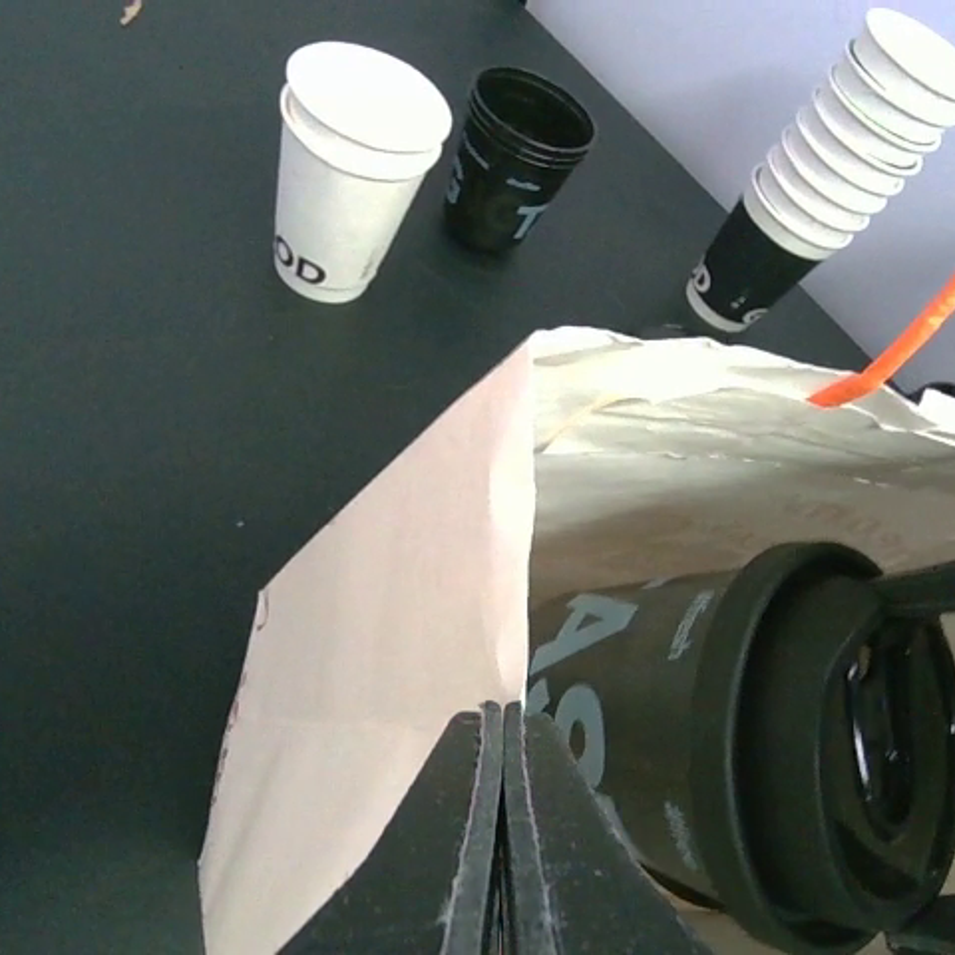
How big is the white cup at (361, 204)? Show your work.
Real size ≈ 13.8 cm
Endpoints: (357, 297), (369, 48)
Apparent size = √((369 - 357)² + (297 - 48)²) = 249 px
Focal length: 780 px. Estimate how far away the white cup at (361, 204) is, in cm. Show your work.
Depth = focal length × real size / apparent size = 780 × 13.8 / 249 = 43.2 cm
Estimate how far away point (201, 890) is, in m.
0.290
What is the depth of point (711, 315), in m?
0.630
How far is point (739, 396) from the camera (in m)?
0.160
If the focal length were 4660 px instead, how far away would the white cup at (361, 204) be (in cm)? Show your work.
Depth = focal length × real size / apparent size = 4660 × 13.8 / 249 = 258.3 cm
